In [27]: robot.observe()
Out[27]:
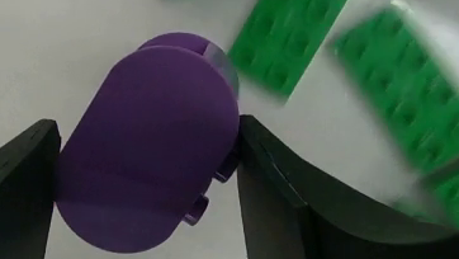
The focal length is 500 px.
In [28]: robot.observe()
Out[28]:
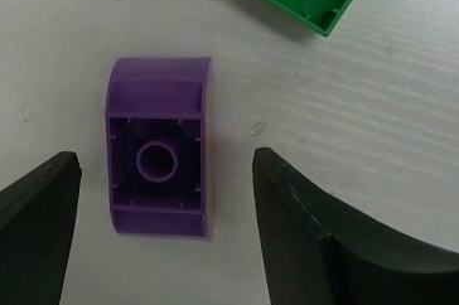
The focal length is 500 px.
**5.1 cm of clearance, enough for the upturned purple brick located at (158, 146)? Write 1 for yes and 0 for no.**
1

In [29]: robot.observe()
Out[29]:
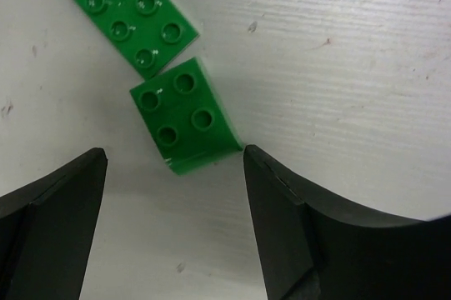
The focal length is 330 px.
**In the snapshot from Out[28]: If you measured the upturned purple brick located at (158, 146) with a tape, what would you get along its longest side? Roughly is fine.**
close to 6 cm

